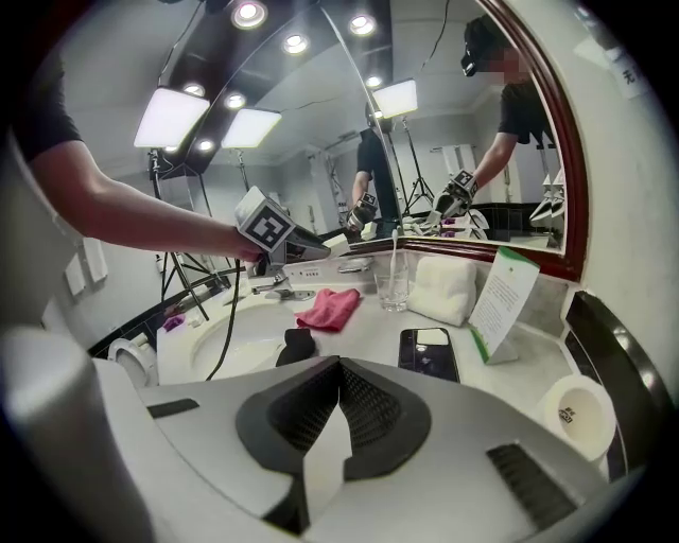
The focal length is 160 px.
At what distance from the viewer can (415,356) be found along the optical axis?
0.21 meters

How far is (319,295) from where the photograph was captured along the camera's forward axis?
477 millimetres

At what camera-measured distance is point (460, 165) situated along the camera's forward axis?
1.47m

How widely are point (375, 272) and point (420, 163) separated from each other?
2.00 m

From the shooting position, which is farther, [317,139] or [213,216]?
[317,139]

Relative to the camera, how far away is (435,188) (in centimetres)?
169.6

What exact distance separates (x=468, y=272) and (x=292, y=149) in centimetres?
249.2

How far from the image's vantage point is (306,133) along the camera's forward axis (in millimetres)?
1556

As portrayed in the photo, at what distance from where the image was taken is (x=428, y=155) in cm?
156.6

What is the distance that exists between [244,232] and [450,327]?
0.38m

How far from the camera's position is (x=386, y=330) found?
0.989 ft

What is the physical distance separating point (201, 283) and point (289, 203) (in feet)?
5.41

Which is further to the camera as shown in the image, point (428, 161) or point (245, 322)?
point (428, 161)

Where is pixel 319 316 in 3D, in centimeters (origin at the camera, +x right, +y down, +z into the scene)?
(-5.3, 10.0, 37.7)

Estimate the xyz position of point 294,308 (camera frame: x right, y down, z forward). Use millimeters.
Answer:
(-154, 108, 503)

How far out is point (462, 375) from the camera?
16.5 cm

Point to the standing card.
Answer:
[508, 302]
